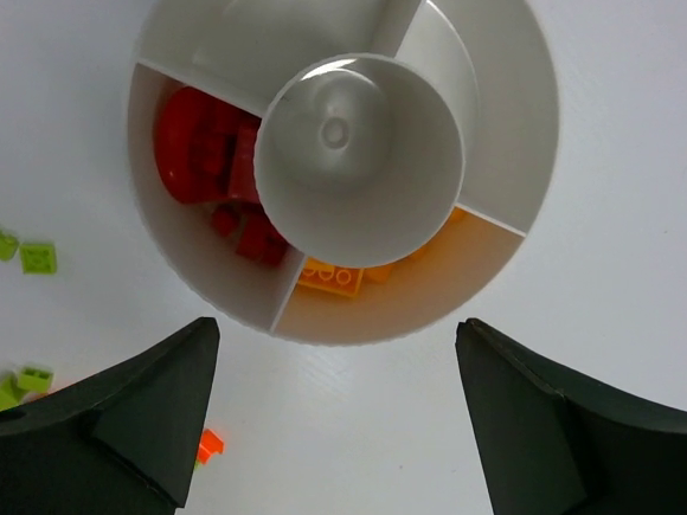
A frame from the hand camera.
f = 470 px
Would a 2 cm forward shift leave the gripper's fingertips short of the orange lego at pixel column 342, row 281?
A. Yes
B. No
A
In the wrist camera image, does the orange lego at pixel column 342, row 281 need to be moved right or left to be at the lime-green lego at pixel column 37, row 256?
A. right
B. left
B
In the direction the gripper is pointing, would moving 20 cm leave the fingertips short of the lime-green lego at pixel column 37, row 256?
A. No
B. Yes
A
